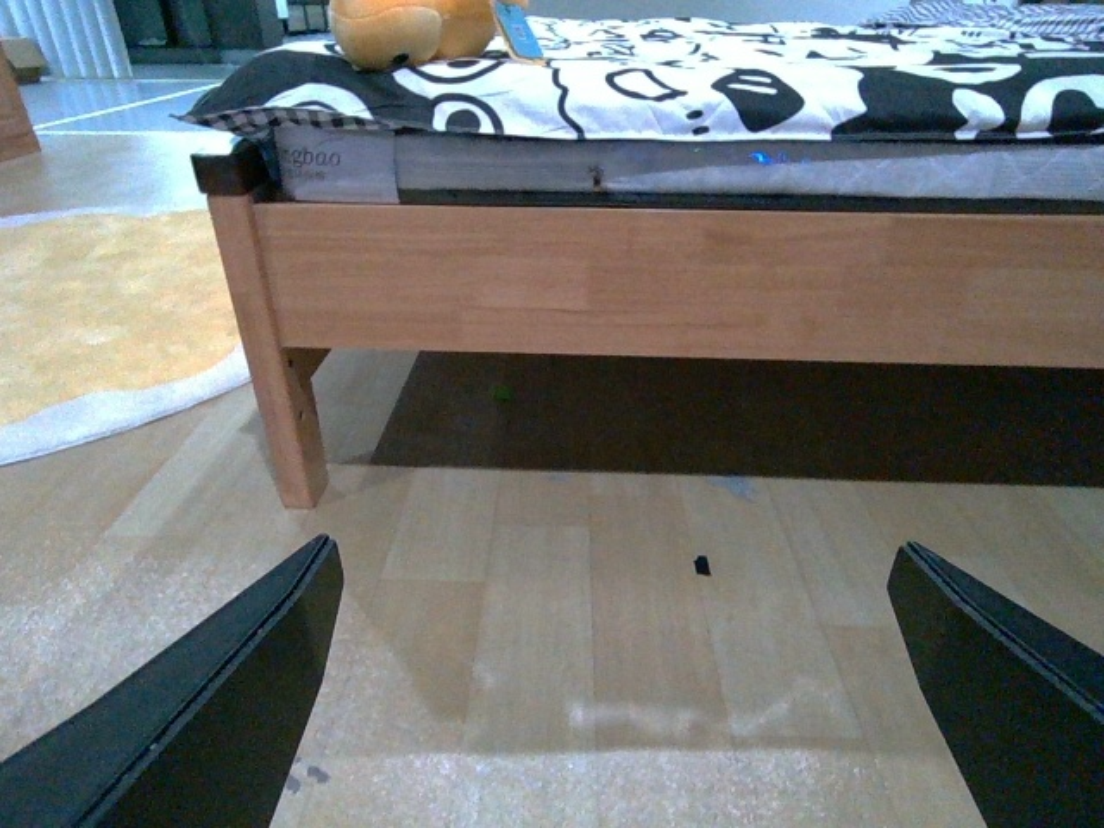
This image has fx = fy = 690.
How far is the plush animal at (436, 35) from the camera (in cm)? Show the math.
Real size ≈ 16.6 cm
Endpoints: (335, 35), (492, 35)
Size in the image = 492 − 335 = 157 px
Depth = focal length × real size / size in the image = 690 × 16.6 / 157 = 73.0 cm
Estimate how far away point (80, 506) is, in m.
0.881
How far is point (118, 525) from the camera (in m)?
0.853
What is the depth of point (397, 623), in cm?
73.1
